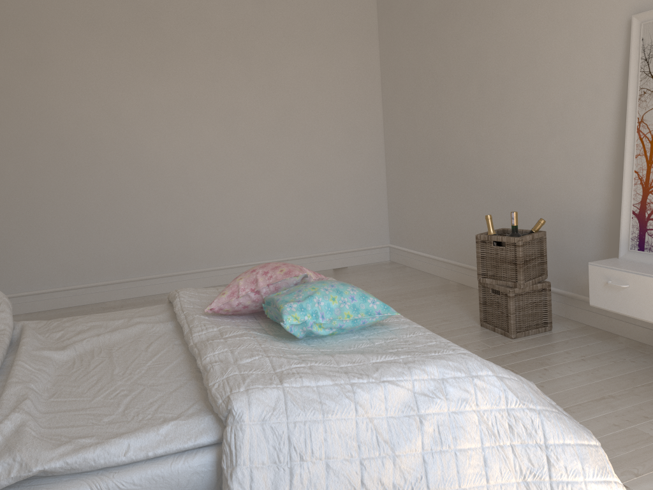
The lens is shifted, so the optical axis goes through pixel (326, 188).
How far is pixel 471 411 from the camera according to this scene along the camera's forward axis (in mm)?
1357

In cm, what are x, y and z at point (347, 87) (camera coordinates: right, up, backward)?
(18, 90, -502)

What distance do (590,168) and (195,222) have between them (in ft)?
9.66

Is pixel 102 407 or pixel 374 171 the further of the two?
pixel 374 171

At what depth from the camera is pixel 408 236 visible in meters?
4.91

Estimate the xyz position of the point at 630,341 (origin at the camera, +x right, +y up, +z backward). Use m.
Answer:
(1.54, -0.77, -2.84)

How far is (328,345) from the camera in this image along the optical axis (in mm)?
1603

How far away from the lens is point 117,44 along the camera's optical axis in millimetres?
4295

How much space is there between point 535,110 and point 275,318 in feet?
7.55

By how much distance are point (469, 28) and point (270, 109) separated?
1.76m

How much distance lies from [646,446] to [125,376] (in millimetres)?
1687

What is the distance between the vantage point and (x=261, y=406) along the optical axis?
1.19m

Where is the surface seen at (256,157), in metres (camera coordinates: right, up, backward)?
(-0.59, 0.26, -4.73)

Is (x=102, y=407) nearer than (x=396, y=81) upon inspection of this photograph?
Yes

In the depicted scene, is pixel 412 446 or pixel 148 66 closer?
pixel 412 446

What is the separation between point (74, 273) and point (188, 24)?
212cm

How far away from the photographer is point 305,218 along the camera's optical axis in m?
4.92

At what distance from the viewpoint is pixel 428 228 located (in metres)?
4.60

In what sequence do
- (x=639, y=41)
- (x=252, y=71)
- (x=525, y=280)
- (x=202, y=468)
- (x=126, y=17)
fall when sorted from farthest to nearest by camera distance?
(x=252, y=71) > (x=126, y=17) > (x=525, y=280) > (x=639, y=41) > (x=202, y=468)

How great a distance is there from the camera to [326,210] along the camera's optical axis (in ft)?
16.4

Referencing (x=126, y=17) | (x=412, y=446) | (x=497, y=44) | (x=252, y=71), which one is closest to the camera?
(x=412, y=446)

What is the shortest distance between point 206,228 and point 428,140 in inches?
76.1

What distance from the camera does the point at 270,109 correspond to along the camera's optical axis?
4.77 metres
